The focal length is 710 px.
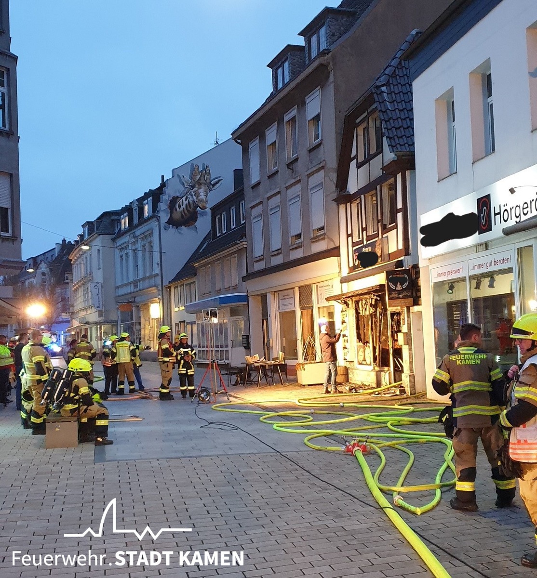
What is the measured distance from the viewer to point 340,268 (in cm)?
2239

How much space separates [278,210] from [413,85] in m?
11.5

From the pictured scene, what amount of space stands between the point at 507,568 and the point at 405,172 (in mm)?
13343

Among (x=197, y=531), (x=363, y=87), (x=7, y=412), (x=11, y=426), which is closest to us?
(x=197, y=531)

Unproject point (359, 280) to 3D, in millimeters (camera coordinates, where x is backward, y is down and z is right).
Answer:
(-20781, -248, 2687)

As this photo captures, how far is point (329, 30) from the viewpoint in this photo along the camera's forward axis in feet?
80.9

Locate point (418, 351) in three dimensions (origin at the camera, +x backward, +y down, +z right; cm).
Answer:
(-1728, 154, 367)

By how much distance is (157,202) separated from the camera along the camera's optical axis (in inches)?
1875

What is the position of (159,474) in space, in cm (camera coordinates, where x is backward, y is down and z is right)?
(-889, 234, -137)

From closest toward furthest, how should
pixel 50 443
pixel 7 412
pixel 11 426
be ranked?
pixel 50 443
pixel 11 426
pixel 7 412

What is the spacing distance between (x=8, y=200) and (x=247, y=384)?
9.99m

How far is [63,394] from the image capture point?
11078mm

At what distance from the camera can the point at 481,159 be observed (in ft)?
43.8

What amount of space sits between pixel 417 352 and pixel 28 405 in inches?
358

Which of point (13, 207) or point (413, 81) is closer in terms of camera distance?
point (413, 81)

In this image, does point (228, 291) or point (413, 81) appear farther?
point (228, 291)

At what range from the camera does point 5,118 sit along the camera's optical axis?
23109mm

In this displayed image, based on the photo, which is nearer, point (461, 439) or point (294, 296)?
point (461, 439)

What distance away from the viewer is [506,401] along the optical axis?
20.9 feet

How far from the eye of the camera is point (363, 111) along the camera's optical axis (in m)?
20.2

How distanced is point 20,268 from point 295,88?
11383 mm

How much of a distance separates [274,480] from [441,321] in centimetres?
810

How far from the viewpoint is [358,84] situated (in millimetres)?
23125
